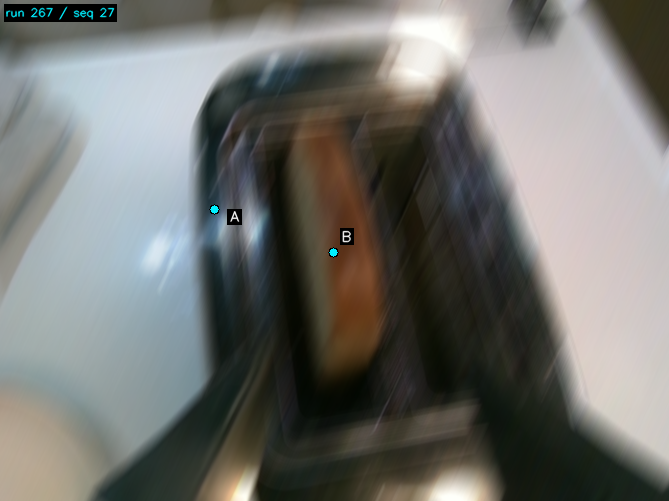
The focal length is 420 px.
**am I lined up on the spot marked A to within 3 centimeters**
No.

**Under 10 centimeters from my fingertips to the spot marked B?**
Yes.

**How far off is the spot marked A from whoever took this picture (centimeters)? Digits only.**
19.8

